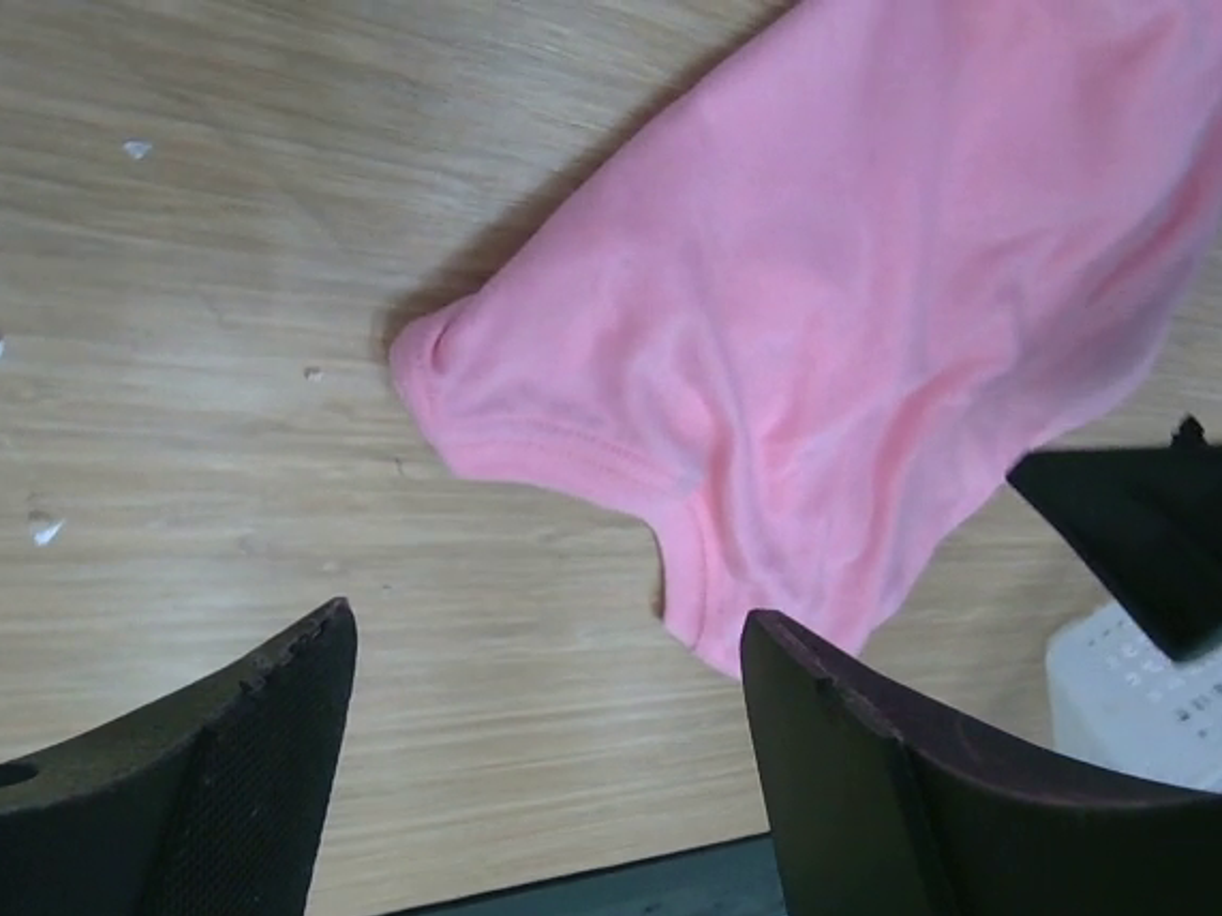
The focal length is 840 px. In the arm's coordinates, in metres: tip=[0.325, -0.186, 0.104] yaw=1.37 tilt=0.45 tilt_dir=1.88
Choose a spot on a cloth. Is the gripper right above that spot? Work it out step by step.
Cloth: pixel (897, 251)
Going straight down, the gripper lands at: (433, 412)
Gap right in the image: about 0.137 m
Gap up in the image: about 0.021 m
Image right, in the arm's axes = (cos(yaw), sin(yaw)) = (cos(1.37), sin(1.37)) = (0.199, 0.980)
Image up, in the arm's axes = (-sin(yaw), cos(yaw)) = (-0.980, 0.199)
Move = gap right * image right + gap up * image up = 0.137 * (0.199, 0.980) + 0.021 * (-0.980, 0.199) = (0.007, 0.138) m
Goal = tip + move = (0.325, -0.186) + (0.007, 0.138) = (0.332, -0.048) m
Distance to move = sqrt(0.007^2 + 0.138^2) = 0.138 m
Lined up (within 0.02 m)? 0.138 >= 0.02, so no
